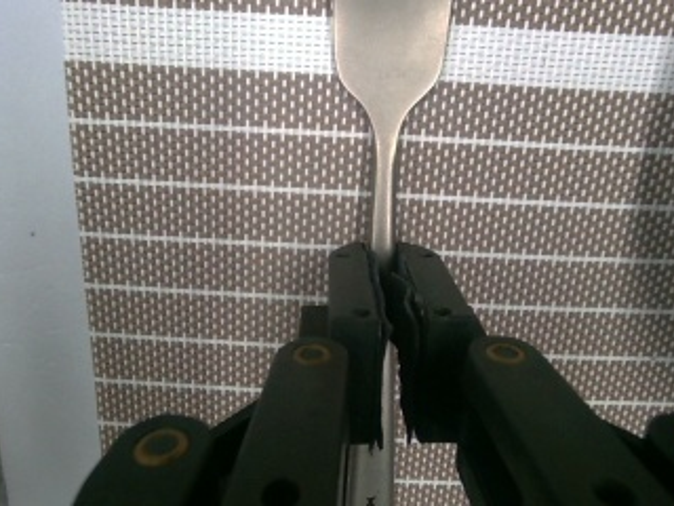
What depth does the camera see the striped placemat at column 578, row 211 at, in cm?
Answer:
10.5 cm
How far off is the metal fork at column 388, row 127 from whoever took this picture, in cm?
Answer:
8.6 cm
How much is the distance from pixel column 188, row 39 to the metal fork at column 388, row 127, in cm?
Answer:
4.7 cm
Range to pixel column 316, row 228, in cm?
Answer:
10.7 cm
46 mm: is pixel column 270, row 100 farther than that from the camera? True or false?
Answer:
True
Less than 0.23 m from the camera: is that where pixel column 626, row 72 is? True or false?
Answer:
True
